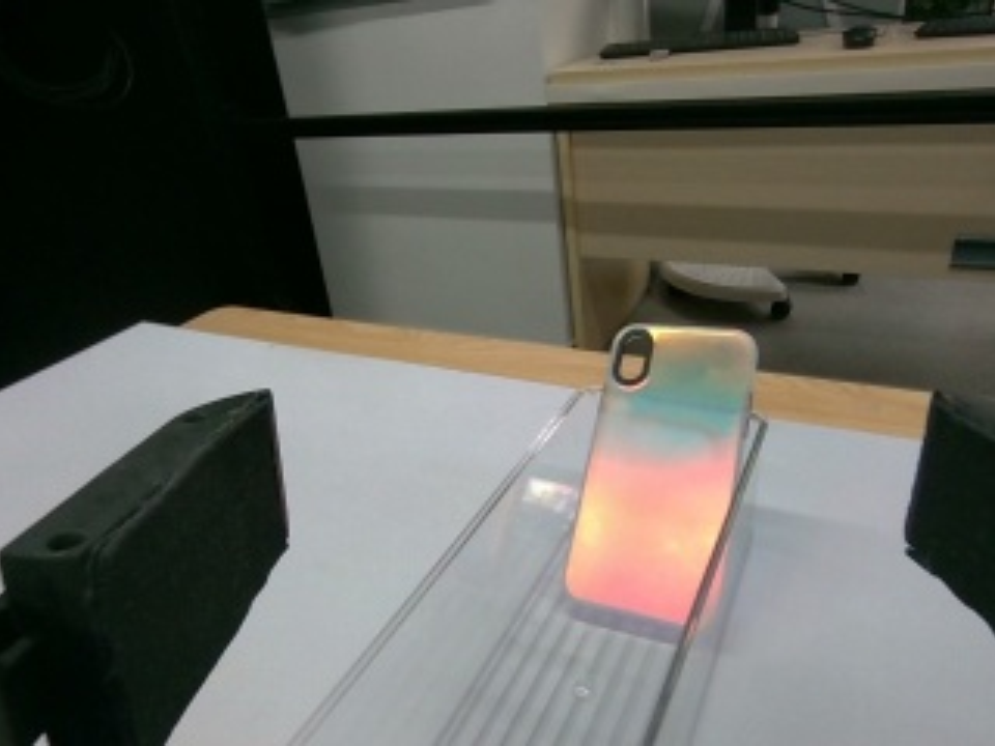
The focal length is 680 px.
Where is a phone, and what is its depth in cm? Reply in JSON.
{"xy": [679, 386], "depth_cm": 33.4}
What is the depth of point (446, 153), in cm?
159.4
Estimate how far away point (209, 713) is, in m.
0.294
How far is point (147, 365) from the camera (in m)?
0.623
